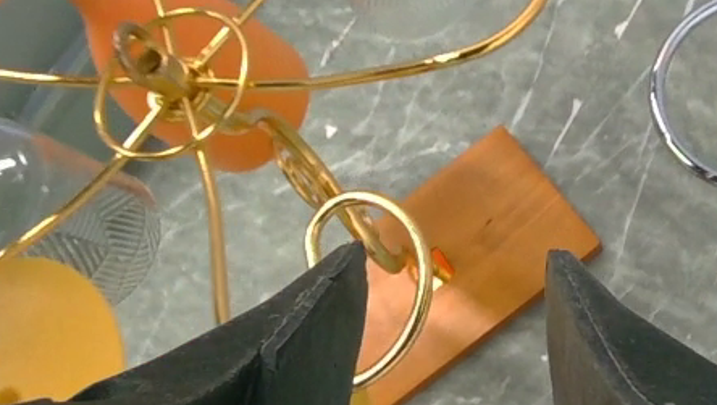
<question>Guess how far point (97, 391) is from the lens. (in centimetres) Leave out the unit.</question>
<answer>7.9</answer>
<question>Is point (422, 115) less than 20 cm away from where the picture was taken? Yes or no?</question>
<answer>no</answer>
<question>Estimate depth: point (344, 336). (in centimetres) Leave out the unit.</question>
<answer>12.6</answer>
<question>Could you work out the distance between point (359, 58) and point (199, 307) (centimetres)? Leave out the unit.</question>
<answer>24.5</answer>
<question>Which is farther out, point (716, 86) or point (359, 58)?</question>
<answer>point (359, 58)</answer>
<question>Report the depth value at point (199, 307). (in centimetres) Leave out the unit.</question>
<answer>59.9</answer>
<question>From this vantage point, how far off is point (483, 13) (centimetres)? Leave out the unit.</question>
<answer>57.9</answer>
